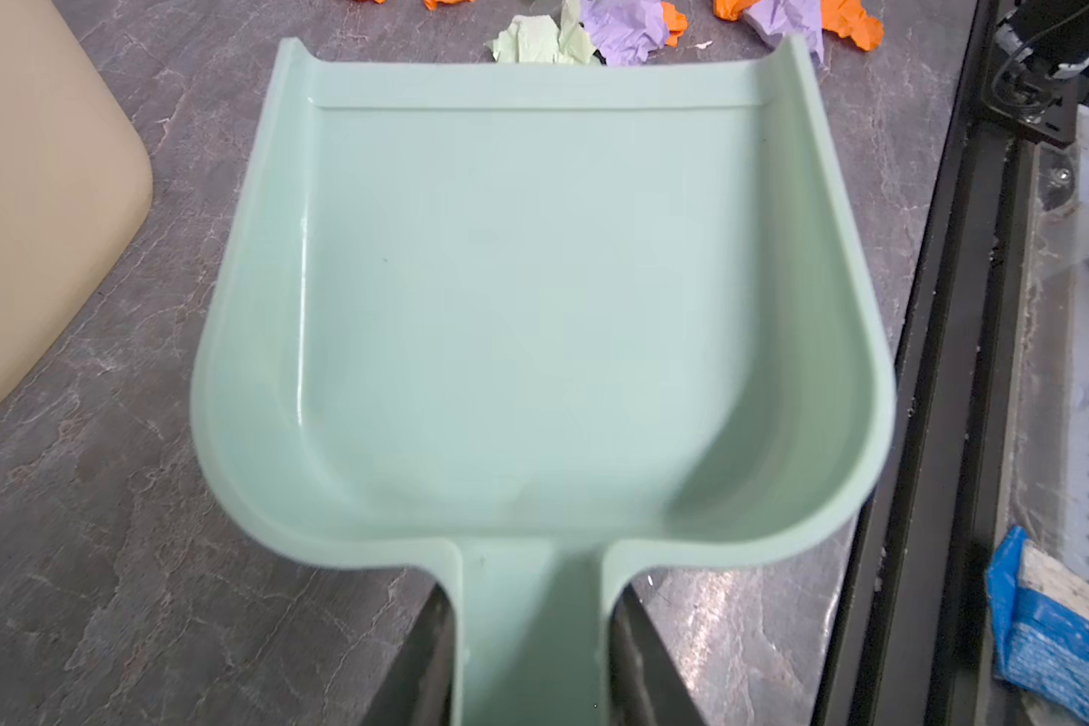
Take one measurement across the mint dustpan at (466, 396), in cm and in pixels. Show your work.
Real size ≈ 13.3 cm
Endpoints: (191, 398), (893, 393)
Apparent size = √((893 − 191)² + (398 − 393)²) = 702 px
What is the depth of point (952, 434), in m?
0.27
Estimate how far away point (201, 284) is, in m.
0.26
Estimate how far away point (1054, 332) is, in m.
0.30
